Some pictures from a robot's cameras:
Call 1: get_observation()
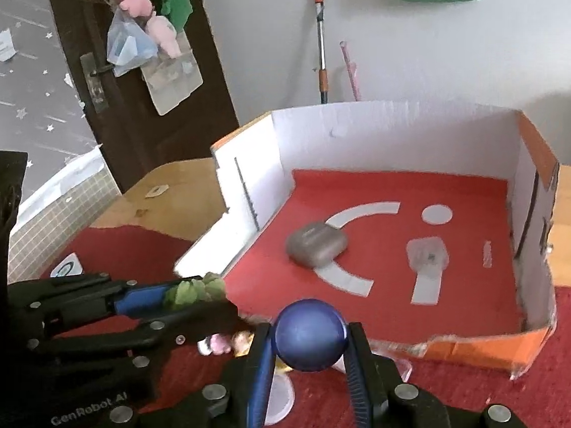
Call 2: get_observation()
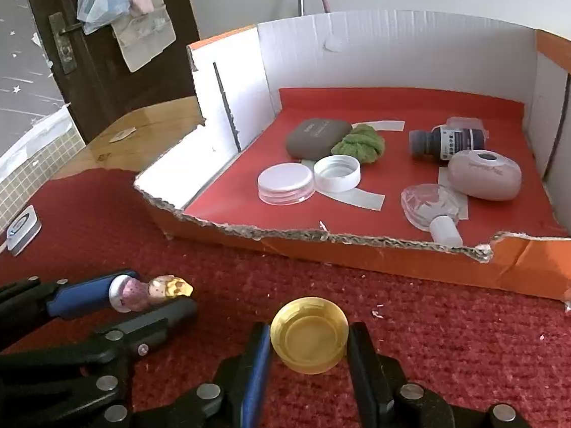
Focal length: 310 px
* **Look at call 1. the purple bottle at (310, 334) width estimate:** 1.0 inches.
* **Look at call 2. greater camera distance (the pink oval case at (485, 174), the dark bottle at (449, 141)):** The dark bottle.
